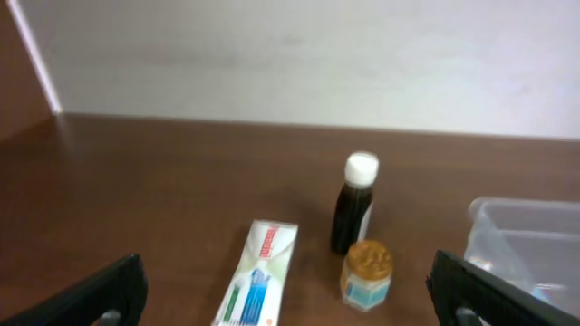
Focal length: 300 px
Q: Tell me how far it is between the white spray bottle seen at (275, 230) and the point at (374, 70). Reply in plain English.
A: I can't tell, because I don't see any white spray bottle.
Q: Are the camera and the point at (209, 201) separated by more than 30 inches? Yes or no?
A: No
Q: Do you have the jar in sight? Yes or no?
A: Yes
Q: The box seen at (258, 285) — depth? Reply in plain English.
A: Maybe 10.2 inches.
